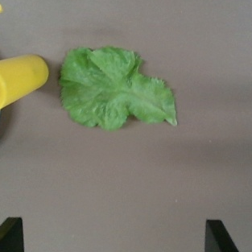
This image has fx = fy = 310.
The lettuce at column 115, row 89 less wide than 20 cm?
yes

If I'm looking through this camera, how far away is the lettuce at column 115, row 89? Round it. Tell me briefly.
Close to 42 cm.

